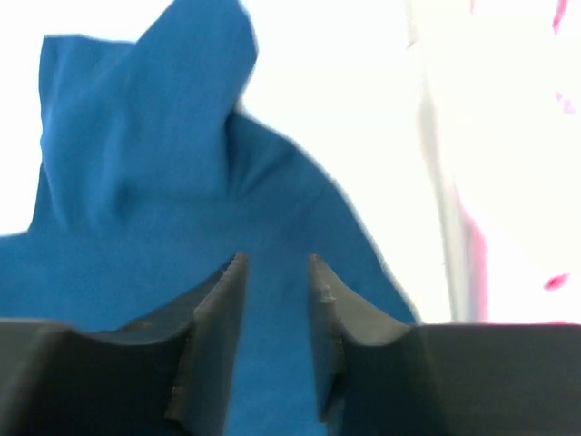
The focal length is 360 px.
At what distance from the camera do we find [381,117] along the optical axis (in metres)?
0.215

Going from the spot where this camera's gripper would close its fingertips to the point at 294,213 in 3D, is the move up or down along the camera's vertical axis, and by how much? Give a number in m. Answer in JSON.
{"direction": "up", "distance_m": 0.023}

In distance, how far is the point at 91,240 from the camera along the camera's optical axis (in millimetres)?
249

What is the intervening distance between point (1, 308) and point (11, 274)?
29 mm

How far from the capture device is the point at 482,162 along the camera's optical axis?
0.633 feet

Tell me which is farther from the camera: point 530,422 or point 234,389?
point 234,389

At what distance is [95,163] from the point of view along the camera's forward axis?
23.4 cm

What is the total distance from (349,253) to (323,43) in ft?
0.427

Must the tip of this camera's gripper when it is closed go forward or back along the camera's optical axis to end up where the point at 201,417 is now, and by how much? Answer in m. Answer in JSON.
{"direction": "back", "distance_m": 0.064}

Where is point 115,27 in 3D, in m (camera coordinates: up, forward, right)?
(0.126, 0.227, -0.113)

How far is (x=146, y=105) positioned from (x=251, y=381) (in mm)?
197

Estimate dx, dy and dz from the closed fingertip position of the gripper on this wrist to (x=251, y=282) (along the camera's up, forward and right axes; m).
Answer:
(-0.023, 0.090, -0.020)

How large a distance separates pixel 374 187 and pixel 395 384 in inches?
7.33

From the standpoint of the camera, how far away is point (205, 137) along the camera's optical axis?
0.220 meters

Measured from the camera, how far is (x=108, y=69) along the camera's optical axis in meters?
0.223

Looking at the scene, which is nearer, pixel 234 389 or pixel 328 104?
pixel 328 104

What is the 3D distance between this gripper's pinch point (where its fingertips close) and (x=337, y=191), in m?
0.089

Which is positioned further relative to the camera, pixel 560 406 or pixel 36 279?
pixel 36 279

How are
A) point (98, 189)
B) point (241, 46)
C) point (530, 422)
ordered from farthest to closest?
1. point (98, 189)
2. point (241, 46)
3. point (530, 422)

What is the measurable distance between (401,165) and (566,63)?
0.097 metres

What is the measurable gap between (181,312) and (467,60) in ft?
0.658

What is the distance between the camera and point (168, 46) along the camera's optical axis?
0.704 ft

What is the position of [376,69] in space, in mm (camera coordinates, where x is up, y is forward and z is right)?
(92, 212, 51)

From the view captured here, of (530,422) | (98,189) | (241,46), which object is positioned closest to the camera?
(530,422)

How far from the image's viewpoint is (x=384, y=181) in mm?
220

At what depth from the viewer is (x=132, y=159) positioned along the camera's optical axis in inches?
8.97

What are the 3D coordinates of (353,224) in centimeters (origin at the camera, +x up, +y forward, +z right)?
(-0.1, 22.5, 4.0)
